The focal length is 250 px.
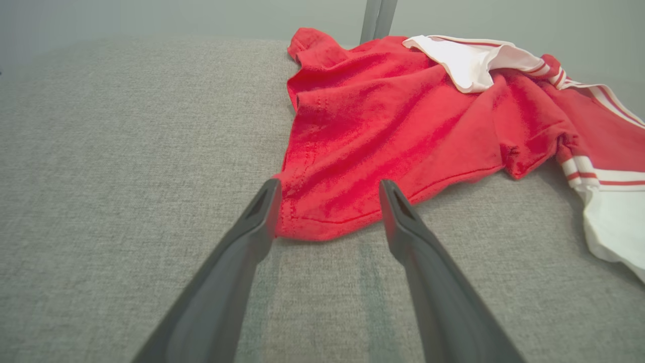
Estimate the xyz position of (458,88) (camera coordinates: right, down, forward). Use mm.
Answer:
(137, -85, 244)

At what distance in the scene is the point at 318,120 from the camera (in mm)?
150

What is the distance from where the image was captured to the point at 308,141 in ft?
0.510

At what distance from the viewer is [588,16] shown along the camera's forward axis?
60.2 centimetres

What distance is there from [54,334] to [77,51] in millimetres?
330

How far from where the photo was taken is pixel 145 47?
0.285m

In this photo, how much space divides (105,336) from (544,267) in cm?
21.9

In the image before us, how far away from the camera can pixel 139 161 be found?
0.514ft

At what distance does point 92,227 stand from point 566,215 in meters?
0.284

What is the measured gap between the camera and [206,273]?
0.066m

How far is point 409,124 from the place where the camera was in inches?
7.84

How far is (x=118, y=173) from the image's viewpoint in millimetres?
149

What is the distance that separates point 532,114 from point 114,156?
1.063 ft

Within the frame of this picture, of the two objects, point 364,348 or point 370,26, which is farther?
point 370,26

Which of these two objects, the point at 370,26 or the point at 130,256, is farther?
the point at 370,26

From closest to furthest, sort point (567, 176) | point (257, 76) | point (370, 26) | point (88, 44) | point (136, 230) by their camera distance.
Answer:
1. point (136, 230)
2. point (567, 176)
3. point (257, 76)
4. point (88, 44)
5. point (370, 26)

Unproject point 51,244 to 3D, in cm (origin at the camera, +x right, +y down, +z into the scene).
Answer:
(-13.9, 3.6, 11.8)
